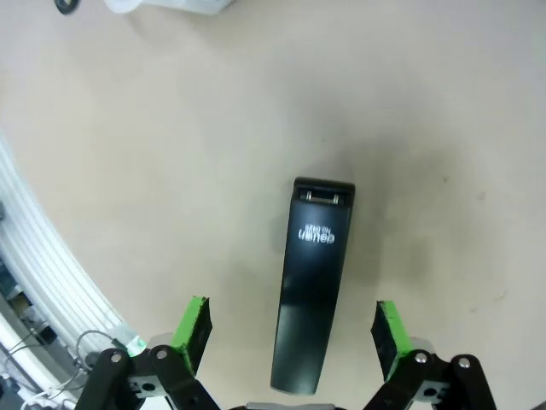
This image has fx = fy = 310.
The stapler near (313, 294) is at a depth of 13.9 cm.
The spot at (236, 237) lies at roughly 18.8 cm from the camera.
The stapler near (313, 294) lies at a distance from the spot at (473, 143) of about 11.0 cm.
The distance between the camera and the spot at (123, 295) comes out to 23.5 cm.
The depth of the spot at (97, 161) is 19.7 cm.
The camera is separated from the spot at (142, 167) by 18.7 cm.
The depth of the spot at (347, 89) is 13.9 cm.
